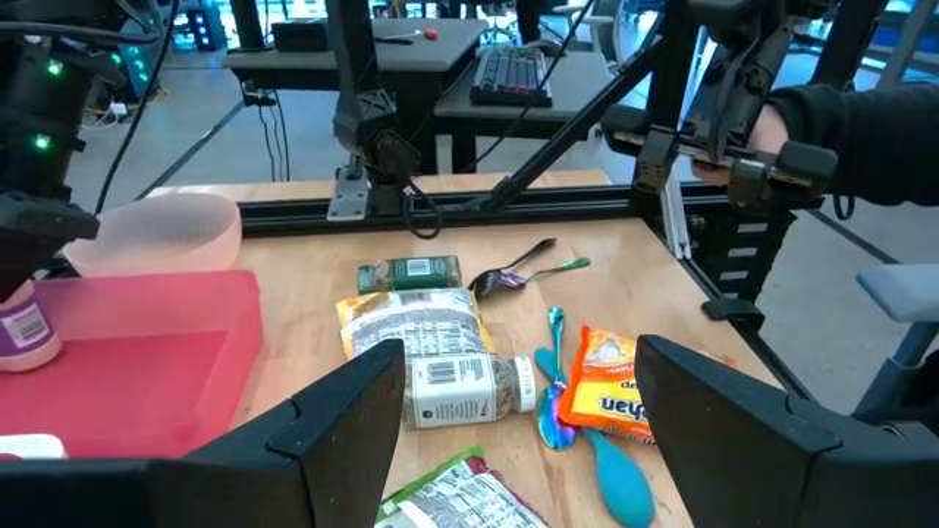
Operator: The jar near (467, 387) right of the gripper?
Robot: Nope
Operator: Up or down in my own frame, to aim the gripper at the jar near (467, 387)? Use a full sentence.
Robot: In the gripper frame, the vertical direction toward the jar near (467, 387) is down.
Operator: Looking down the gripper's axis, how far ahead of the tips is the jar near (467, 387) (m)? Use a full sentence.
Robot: Along the tool axis, the jar near (467, 387) sits beyond the tool tip by 0.218 metres.
